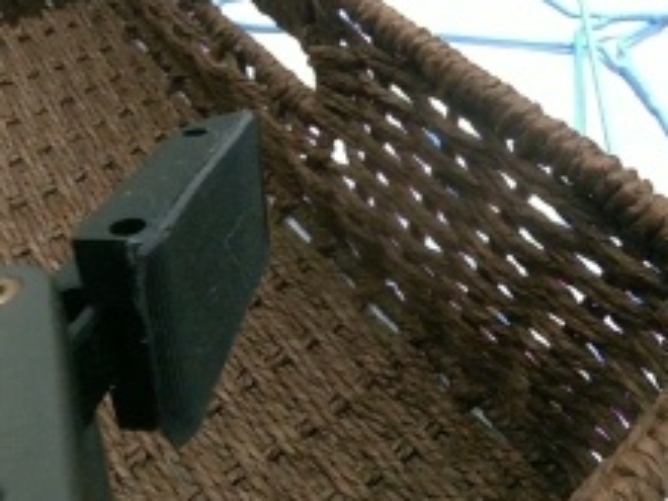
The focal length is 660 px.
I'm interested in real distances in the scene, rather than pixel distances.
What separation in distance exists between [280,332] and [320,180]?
0.055 m

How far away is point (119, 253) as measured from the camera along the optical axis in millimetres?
77

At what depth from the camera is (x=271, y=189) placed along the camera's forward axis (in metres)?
0.281

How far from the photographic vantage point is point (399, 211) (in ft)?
0.651

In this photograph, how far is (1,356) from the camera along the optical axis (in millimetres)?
69

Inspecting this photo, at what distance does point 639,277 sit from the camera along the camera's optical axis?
0.420 ft

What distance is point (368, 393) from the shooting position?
0.223 metres

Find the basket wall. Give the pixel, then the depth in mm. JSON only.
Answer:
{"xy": [490, 107], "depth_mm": 146}

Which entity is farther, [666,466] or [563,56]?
[563,56]

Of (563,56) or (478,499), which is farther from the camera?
(563,56)

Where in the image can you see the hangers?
[596, 44]

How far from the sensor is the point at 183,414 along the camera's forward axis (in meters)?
0.088

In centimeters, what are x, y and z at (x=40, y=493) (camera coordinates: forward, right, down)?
(5.5, -2.1, 1.8)

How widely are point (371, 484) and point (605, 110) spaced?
8.39 inches

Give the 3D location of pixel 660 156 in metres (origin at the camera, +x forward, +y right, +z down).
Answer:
(0.287, 0.153, -0.044)

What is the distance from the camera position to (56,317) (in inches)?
2.92

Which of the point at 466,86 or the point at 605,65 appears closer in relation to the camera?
the point at 466,86

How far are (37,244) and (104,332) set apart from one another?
0.683 feet

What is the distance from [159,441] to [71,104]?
0.176 m
